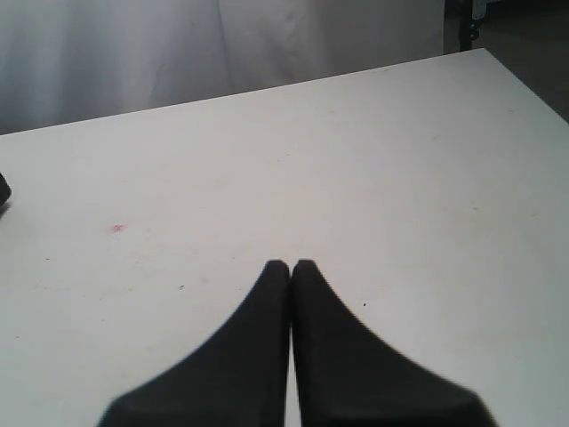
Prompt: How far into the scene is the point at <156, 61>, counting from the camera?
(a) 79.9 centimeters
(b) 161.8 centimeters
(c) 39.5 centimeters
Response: a

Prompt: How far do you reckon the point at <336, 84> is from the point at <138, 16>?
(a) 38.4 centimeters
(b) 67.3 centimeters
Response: a

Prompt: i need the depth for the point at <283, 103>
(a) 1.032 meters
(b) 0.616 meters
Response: b

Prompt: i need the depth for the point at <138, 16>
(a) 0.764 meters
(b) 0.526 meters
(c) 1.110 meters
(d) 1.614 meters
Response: a

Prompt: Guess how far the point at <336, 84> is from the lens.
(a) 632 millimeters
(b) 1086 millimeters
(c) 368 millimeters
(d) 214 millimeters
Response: a

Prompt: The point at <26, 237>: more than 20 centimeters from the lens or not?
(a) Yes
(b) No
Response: a

